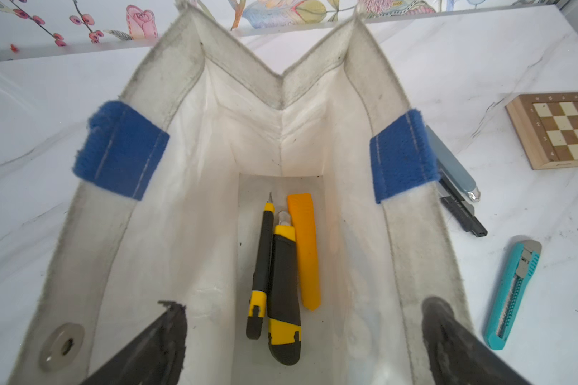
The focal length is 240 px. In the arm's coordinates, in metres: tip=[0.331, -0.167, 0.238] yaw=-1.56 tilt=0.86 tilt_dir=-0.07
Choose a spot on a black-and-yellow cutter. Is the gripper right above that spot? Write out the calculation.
Black-and-yellow cutter: pixel (262, 269)
Where the gripper would land: (291, 297)
Error right in the picture: about -0.033 m
Error up in the picture: about 0.028 m
Picture right, in the arm's axes = (cos(yaw), sin(yaw)) = (cos(-1.56), sin(-1.56)) = (0.011, -1.000)
Picture up, in the arm's axes = (-sin(yaw), cos(yaw)) = (1.000, 0.011)
Move = error right * picture right + error up * picture up = -0.033 * (0.011, -1.000) + 0.028 * (1.000, 0.011) = (0.028, 0.033) m
Goal = tip + move = (0.331, -0.167) + (0.028, 0.033) = (0.359, -0.134) m
Distance to move = sqrt(0.028^2 + 0.033^2) = 0.043 m
Lined up (within 0.02 m)? 0.043 >= 0.02, so no
